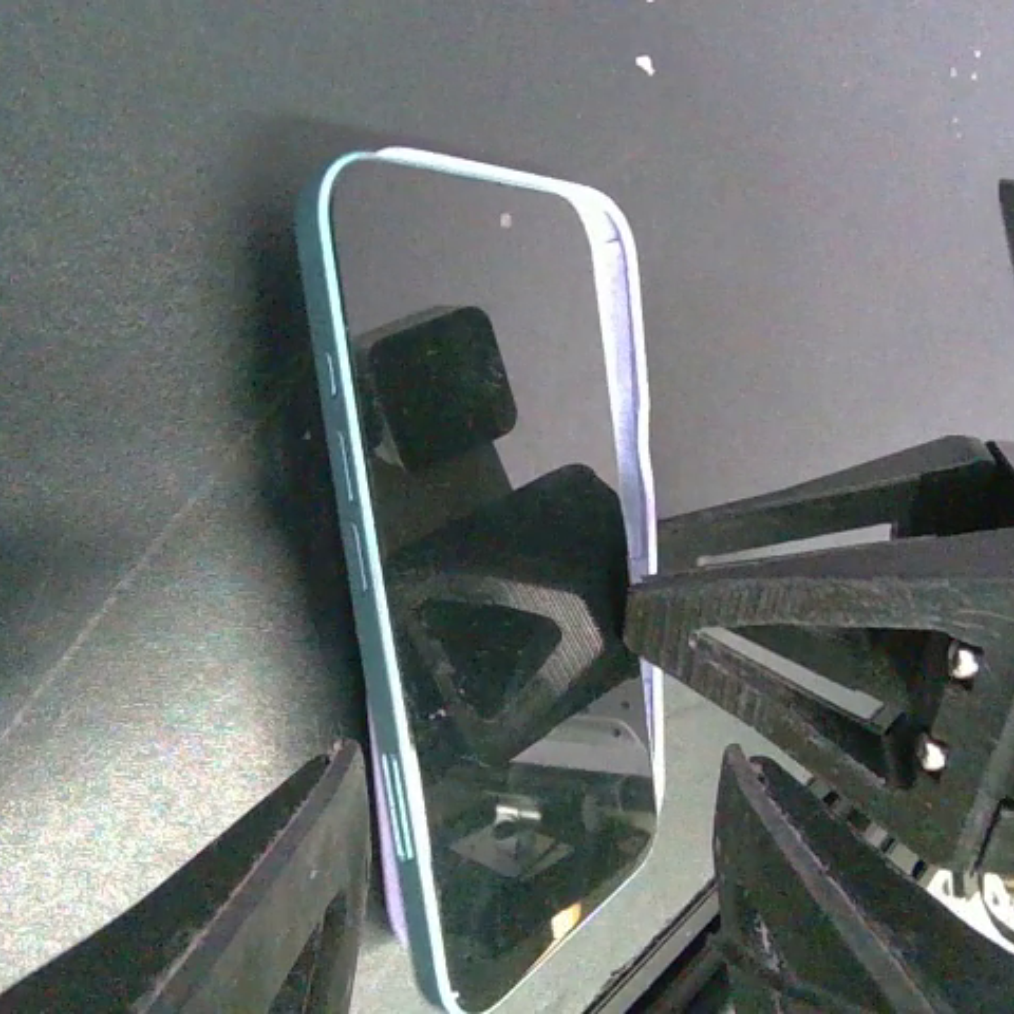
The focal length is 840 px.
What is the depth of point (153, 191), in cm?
12.3
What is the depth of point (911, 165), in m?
0.34
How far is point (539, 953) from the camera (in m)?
0.16
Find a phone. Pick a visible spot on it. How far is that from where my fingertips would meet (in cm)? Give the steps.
Where the fingertips would meet: pixel (542, 800), depth ≈ 9.6 cm
Phone: pixel (476, 296), depth ≈ 15.2 cm
Ahead = object depth - fingertip depth = 15.2 - 9.6 = 5.6 cm
Right of the fingertips ≈ -1.2 cm
Down from the fingertips ≈ -7.3 cm
Total distance = sqrt(ahead^2 + right^2 + down^2) = sqrt(5.6^2 + (-1.2)^2 + (-7.3)^2) = 9.3 cm
